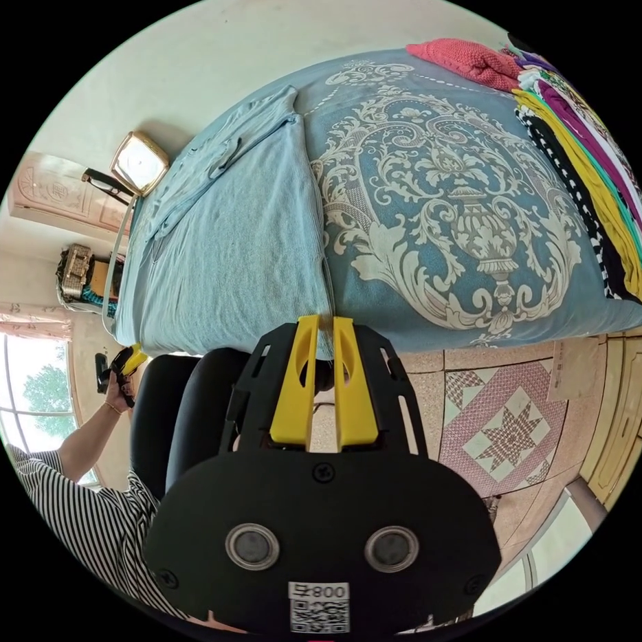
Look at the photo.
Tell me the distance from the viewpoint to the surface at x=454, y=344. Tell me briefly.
The surface at x=454, y=344 appears at a camera distance of 20.5 cm.

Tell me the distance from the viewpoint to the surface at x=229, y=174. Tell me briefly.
The surface at x=229, y=174 appears at a camera distance of 35.4 cm.

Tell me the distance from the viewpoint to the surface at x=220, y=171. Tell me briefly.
The surface at x=220, y=171 appears at a camera distance of 37.7 cm.

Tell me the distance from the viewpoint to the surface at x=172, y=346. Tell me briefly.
The surface at x=172, y=346 appears at a camera distance of 40.6 cm.

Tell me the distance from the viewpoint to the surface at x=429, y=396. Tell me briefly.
The surface at x=429, y=396 appears at a camera distance of 68.2 cm.

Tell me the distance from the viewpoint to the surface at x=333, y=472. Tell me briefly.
The surface at x=333, y=472 appears at a camera distance of 4.4 cm.

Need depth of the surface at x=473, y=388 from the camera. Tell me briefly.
The range from the camera to the surface at x=473, y=388 is 60.5 cm.

